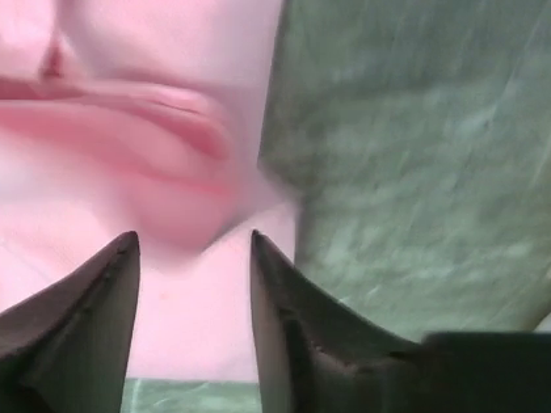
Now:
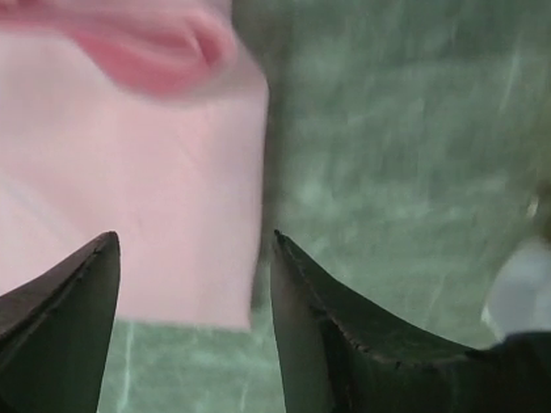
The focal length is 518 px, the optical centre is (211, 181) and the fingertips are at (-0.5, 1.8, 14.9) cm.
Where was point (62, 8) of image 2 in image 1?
[91, 91]
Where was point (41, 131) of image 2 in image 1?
[58, 206]
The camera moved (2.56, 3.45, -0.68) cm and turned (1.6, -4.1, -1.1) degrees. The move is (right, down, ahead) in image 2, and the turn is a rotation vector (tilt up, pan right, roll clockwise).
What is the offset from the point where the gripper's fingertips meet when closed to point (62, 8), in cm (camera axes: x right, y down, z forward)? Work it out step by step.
In image 1: (91, 91)
Lens distortion: small
Without the rotation = (91, 91) rotated by (-1.6, 4.1, 1.1) degrees = (131, 105)
Shift in y = 105 - 8 = 97 px
Pixels from centre = 105 - 181 = -76 px
Depth = (focal length × move down - pixels from centre × move ahead) / shift = (518 × 3.45 - (-76) × (-0.68)) / 97 = (1787.1 - 51.68) / 97 = 1735.42 / 97 = 17.9 cm
Right of the camera = (x - centre x) × depth / focal length = (62 - 211) × 17.9 / 518 = -5.1 cm
Down from the camera = (y - centre y) × depth / focal length = (8 - 181) × 17.9 / 518 = -6.0 cm
Offset = (right, down, depth) - fingertips = (-5.1, -6.0, 17.9) - (-0.5, 1.8, 14.9) = (-4.6, -7.8, 3.0) cm
Between the fingers? no
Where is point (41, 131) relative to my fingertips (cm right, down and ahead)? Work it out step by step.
In image 1: (58, 206)
Lens distortion: small
Without the rotation = (58, 206) rotated by (-1.6, 4.1, 1.1) degrees = (97, 217)
Shift in y = 217 - 131 = 86 px
Pixels from centre = 217 - 181 = 36 px
Depth = (focal length × move down - pixels from centre × move ahead) / shift = (518 × 3.45 - 36 × (-0.68)) / 86 = (1787.1 - (-24.48)) / 86 = 1811.58 / 86 = 21.1 cm
Right of the camera = (x - centre x) × depth / focal length = (41 - 211) × 21.1 / 518 = -6.9 cm
Down from the camera = (y - centre y) × depth / focal length = (131 - 181) × 21.1 / 518 = -2.0 cm
Offset = (right, down, depth) - fingertips = (-6.9, -2.0, 21.1) - (-0.5, 1.8, 14.9) = (-6.4, -3.8, 6.2) cm
Between the fingers? no
